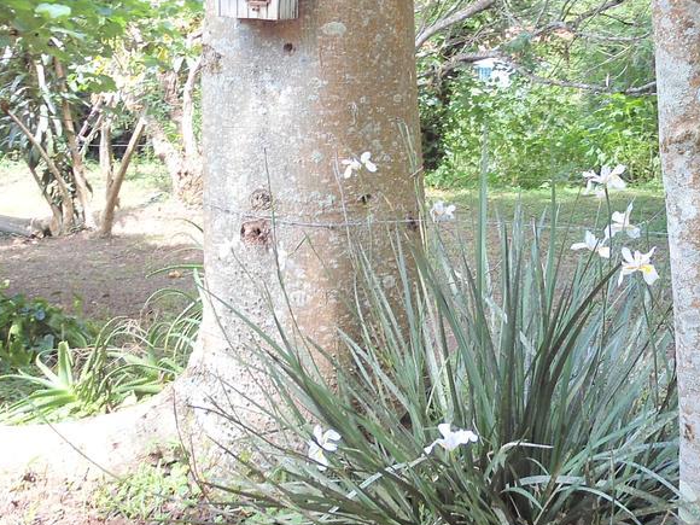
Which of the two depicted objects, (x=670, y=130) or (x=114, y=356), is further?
(x=114, y=356)

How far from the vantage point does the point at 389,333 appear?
6.54 feet

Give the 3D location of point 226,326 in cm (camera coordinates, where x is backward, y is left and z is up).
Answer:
(-236, 35, -18)

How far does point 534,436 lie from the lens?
1.75 meters

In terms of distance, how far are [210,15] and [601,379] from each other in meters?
1.49

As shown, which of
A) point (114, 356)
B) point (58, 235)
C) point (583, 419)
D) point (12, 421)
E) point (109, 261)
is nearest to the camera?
point (583, 419)

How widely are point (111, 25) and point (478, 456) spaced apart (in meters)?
3.20

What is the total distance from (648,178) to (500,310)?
8225 mm

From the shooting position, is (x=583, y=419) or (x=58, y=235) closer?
(x=583, y=419)

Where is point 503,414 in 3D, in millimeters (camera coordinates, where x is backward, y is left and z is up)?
(-1728, -334, -328)

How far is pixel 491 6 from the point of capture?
668 centimetres

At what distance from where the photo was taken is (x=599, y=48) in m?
6.68

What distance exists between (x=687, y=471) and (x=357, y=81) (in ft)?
4.38

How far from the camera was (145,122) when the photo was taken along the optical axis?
8.37 metres

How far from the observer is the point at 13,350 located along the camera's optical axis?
4.02 m

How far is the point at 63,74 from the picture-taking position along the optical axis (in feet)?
25.9

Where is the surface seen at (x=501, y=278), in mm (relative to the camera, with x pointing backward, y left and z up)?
(-2070, -397, -41)

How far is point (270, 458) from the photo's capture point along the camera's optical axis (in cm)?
201

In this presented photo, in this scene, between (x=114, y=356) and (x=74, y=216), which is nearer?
(x=114, y=356)

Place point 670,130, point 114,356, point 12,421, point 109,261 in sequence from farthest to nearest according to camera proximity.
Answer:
point 109,261 → point 114,356 → point 12,421 → point 670,130

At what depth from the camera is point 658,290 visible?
2.01 meters

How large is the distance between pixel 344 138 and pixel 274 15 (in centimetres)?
38

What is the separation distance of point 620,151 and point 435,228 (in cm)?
814
